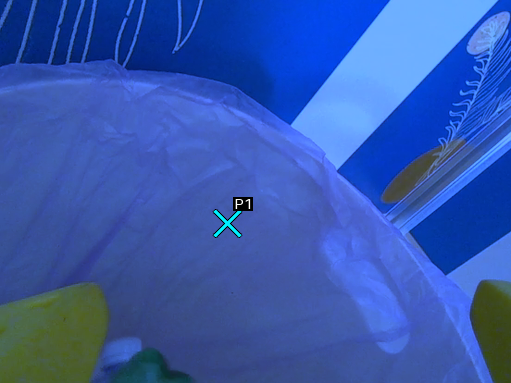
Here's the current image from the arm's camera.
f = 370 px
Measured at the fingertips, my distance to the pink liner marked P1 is 187 mm.
